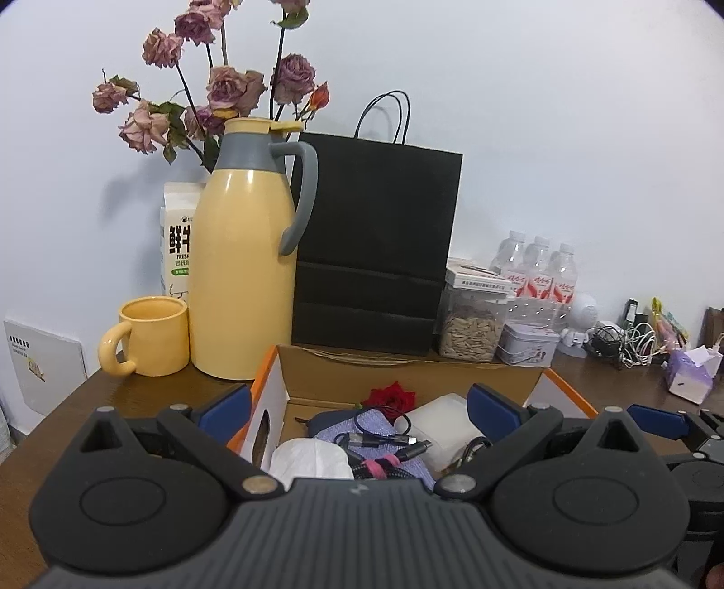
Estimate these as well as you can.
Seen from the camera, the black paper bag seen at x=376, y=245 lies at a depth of 504 mm.
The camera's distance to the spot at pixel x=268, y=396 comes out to 289 mm.
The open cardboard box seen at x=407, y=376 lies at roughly 363 mm from the camera.
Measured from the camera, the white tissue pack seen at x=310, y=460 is 222 mm away.
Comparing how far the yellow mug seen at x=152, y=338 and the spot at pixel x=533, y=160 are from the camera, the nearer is the yellow mug seen at x=152, y=338.
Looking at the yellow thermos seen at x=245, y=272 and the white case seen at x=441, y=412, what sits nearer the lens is the white case.
